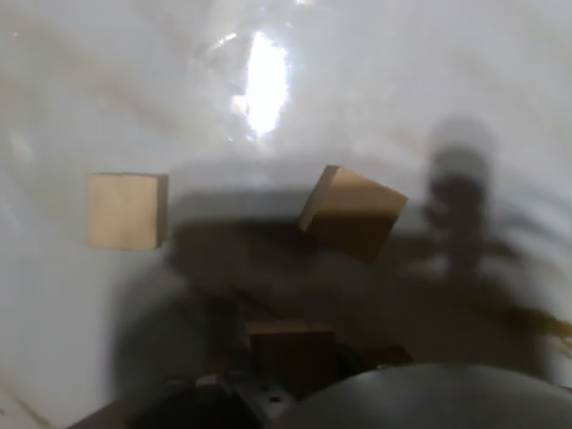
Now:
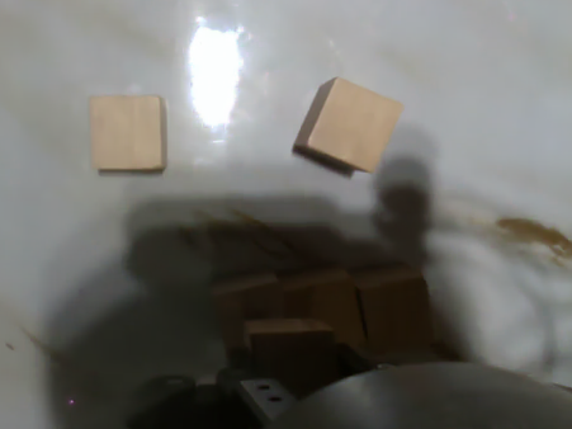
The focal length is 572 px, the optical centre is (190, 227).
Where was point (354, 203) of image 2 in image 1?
[357, 286]
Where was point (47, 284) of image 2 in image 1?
[41, 352]
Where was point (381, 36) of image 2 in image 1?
[389, 118]
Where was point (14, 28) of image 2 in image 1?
[19, 99]
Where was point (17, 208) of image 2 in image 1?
[14, 275]
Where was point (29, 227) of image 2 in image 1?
[26, 295]
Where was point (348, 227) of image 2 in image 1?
[349, 310]
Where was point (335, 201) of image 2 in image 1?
[336, 283]
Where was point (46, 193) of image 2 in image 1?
[44, 262]
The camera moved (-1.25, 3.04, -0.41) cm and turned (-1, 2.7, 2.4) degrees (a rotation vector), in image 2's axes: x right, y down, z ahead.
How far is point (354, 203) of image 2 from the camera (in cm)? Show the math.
Match in image 1: (357, 286)
Lens distortion: small
With the camera's turn undone = (357, 286) rotated by (1, -2.7, -2.4) degrees = (330, 269)
Parallax in y = 269 - 203 = 66 px
Pixels from centre = 269 - 227 = 42 px
Depth = (focal length * move down - pixels from centre * move ahead) / parallax = (572 * 3.04 - 42 * (-0.41)) / 66 = (1738.88 - (-17.22)) / 66 = 1756.1 / 66 = 26.6 cm
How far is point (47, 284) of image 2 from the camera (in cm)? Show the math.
Match in image 1: (41, 352)
Lens distortion: small
With the camera's turn undone = (41, 352) rotated by (1, -2.7, -2.4) degrees = (18, 350)
Parallax in y = 350 - 284 = 66 px
Pixels from centre = 350 - 227 = 123 px
Depth = (focal length * move down - pixels from centre * move ahead) / parallax = (572 * 3.04 - 123 * (-0.41)) / 66 = (1738.88 - (-50.43)) / 66 = 1789.31 / 66 = 27.1 cm
